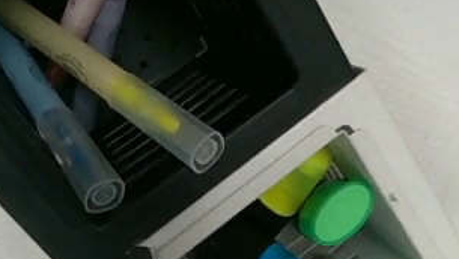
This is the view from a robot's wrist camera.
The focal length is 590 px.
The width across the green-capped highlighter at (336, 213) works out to 1.0 inches.
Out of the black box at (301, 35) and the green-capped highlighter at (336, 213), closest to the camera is the black box.
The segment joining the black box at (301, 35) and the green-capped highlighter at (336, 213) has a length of 2.4 inches.
